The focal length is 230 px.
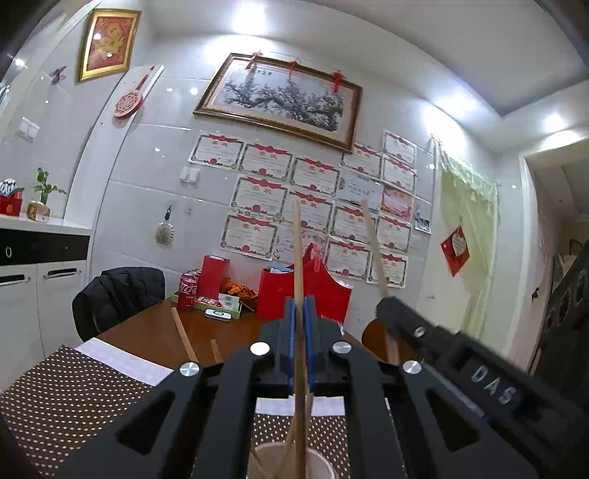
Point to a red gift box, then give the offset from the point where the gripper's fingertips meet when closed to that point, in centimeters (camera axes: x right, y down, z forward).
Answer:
(324, 287), offset (12.2, 14.5, 84.5)

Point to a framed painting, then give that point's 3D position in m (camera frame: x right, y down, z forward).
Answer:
(279, 99), at (-0.102, -0.882, 1.149)

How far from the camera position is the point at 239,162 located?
1.120 metres

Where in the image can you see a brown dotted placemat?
(74, 397)

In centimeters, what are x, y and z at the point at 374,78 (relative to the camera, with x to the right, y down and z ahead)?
(58.8, -127.1, 129.4)

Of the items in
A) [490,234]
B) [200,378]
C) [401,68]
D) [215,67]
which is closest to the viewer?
[200,378]

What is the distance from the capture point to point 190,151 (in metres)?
1.069

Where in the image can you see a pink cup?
[324,465]

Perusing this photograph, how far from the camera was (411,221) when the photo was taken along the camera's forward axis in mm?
1308

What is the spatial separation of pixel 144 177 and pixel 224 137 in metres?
0.508

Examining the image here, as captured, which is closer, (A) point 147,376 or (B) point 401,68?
(A) point 147,376

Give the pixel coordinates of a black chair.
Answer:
(117,294)

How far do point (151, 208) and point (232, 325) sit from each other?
0.791 meters

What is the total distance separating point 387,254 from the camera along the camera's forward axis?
1268 mm

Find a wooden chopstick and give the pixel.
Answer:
[299, 265]

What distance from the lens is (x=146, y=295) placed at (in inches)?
27.56

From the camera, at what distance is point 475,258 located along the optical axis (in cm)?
158.0

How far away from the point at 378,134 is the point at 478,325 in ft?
6.116

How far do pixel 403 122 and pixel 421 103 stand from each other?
38.8 cm

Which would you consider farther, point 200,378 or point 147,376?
point 147,376

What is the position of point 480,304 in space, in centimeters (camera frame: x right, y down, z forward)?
(167.7, 52.8, 150.4)

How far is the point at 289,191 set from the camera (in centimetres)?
116.6

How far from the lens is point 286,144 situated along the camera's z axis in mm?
1167
